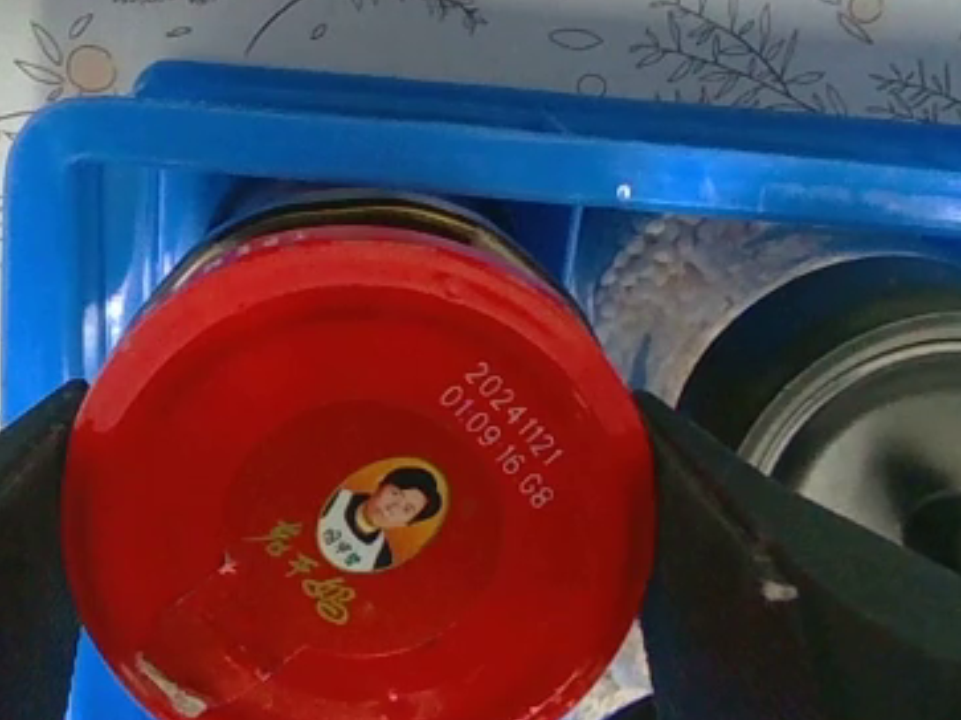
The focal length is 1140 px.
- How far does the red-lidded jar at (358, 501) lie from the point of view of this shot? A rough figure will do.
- 13 centimetres
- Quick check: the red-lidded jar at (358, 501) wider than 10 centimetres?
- no
